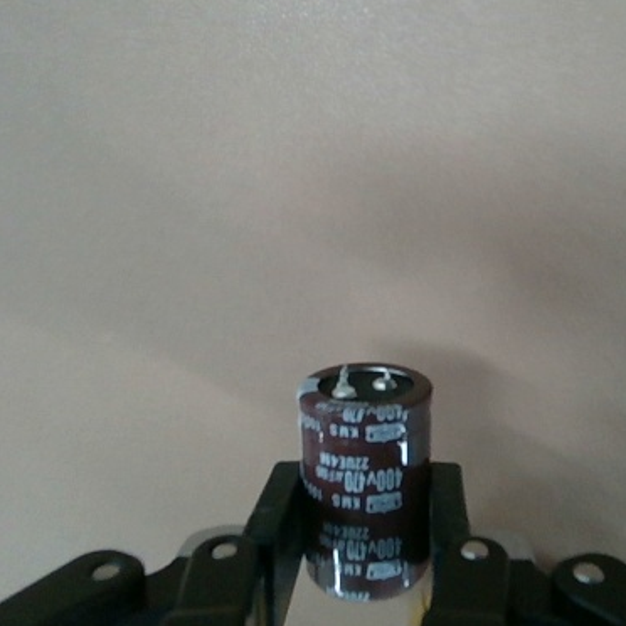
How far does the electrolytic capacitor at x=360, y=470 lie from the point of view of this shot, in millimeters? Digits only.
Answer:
137
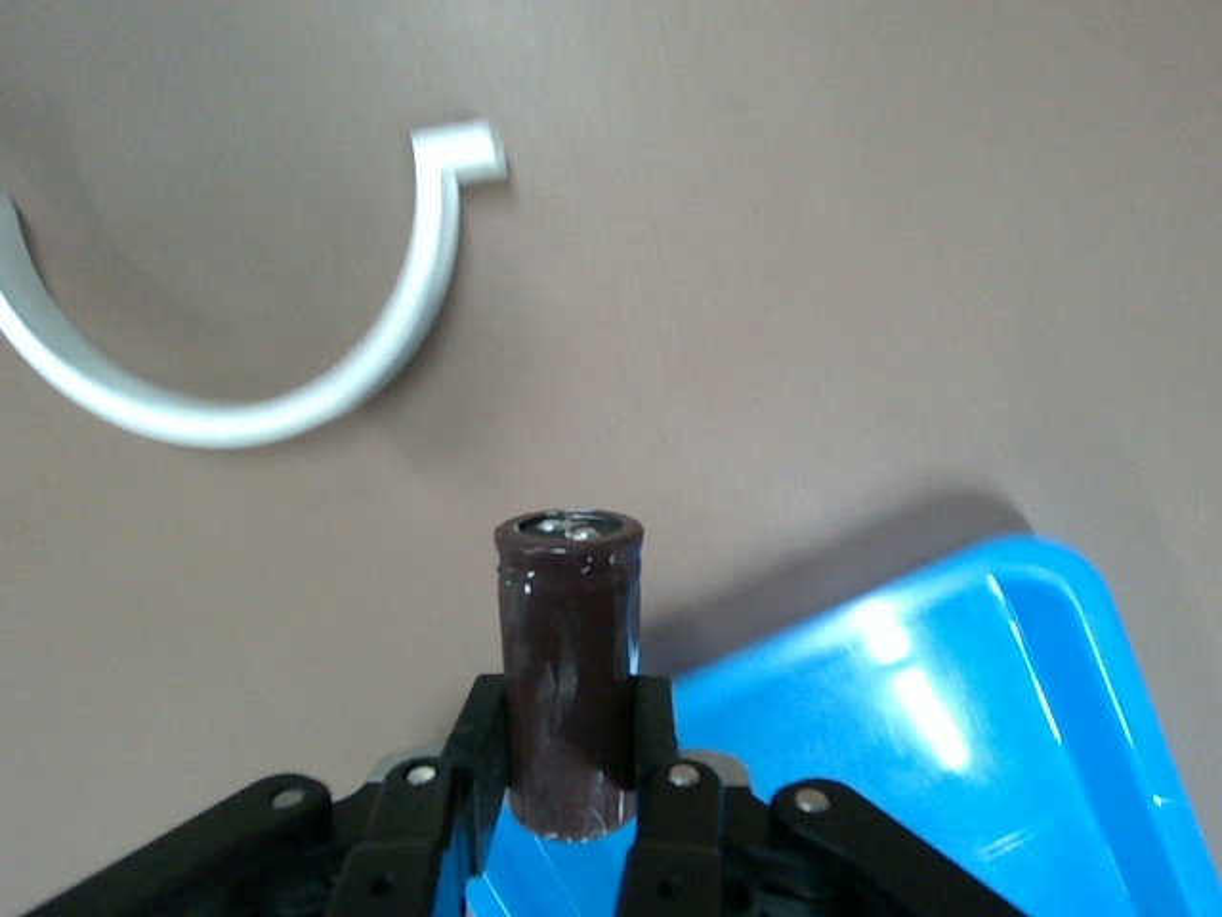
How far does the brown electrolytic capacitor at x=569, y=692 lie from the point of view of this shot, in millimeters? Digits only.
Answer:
143
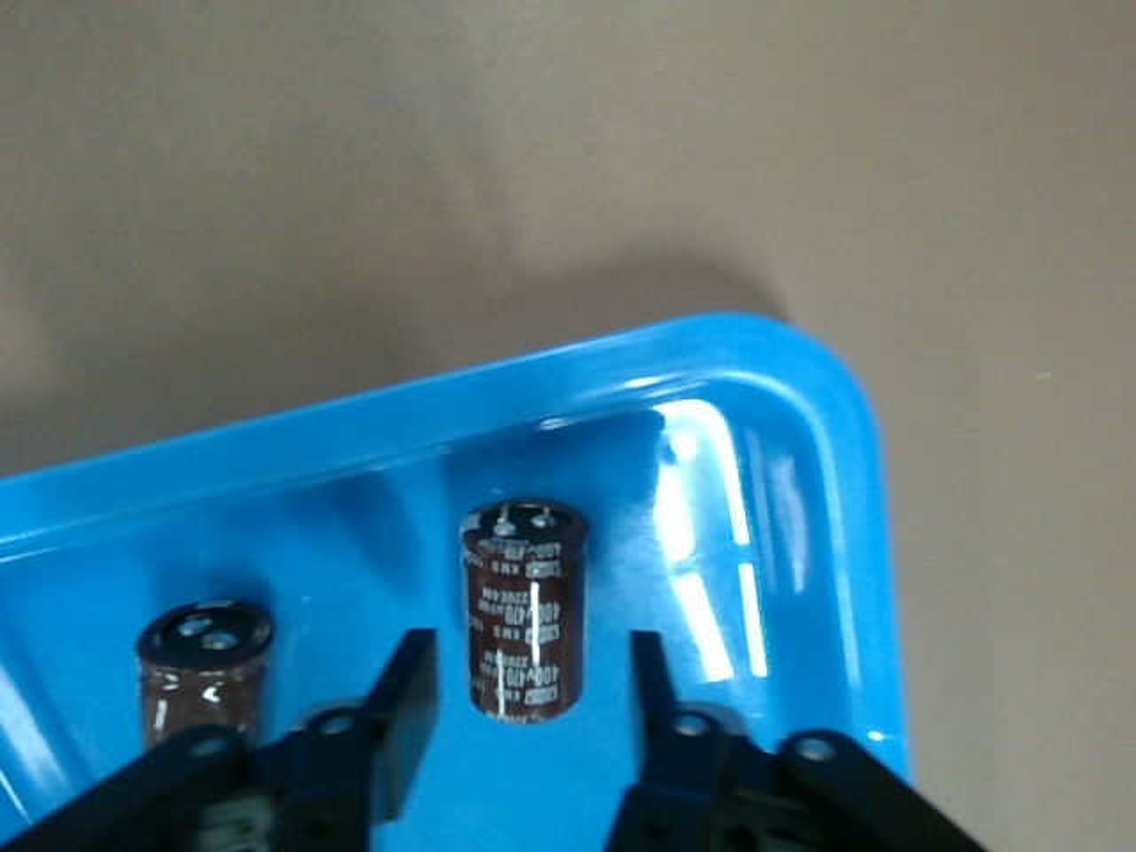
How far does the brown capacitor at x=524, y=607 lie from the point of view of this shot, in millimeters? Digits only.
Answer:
144
